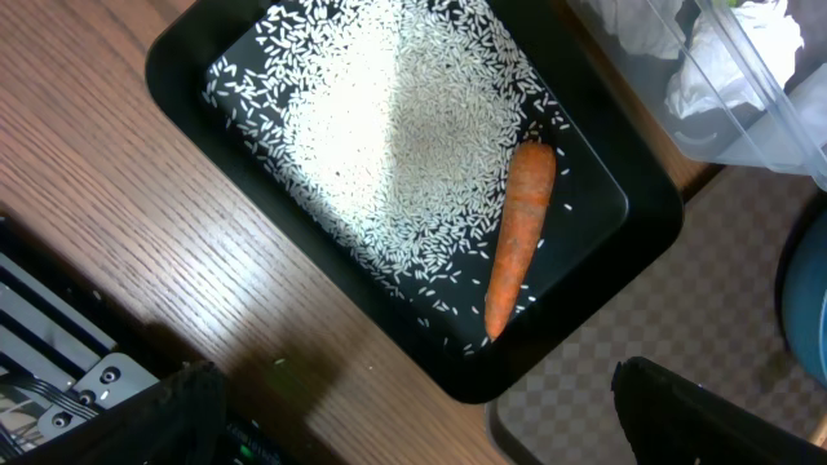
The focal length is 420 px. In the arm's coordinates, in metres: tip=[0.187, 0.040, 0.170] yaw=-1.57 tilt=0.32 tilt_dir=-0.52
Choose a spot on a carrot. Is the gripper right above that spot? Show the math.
Carrot: at (533, 172)
Spot straight below the gripper: (370, 235)
Gap right in the image ≈ 0.095 m
Gap up in the image ≈ 0.041 m
Image right, in the arm's axes = (cos(yaw), sin(yaw)) = (cos(-1.57), sin(-1.57)) = (0.001, -1.000)
Image up, in the arm's axes = (-sin(yaw), cos(yaw)) = (1.000, 0.001)
Move = gap right * image right + gap up * image up = 0.095 * (0.001, -1.000) + 0.041 * (1.000, 0.001) = (0.041, -0.095) m
New position = tip + move = (0.187, 0.040) + (0.041, -0.095) = (0.228, -0.055) m
Length of the move = sqrt(0.041^2 + (-0.095)^2) = 0.103 m
Lined up (within 0.02 m)? 0.103 >= 0.02, so no
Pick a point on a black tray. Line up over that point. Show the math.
Black tray: at (607, 238)
Spot straight below the gripper: (370, 235)
Gap right in the image ≈ 0.165 m
Gap up in the image ≈ -0.005 m
Image right, in the arm's axes = (cos(yaw), sin(yaw)) = (cos(-1.57), sin(-1.57)) = (0.001, -1.000)
Image up, in the arm's axes = (-sin(yaw), cos(yaw)) = (1.000, 0.001)
Move = gap right * image right + gap up * image up = 0.165 * (0.001, -1.000) + (-0.005) * (1.000, 0.001) = (-0.005, -0.165) m
New position = tip + move = (0.187, 0.040) + (-0.005, -0.165) = (0.182, -0.125) m
Length of the move = sqrt((-0.005)^2 + (-0.165)^2) = 0.165 m
Lined up before the move (within 0.02 m)? 0.165 >= 0.02, so no
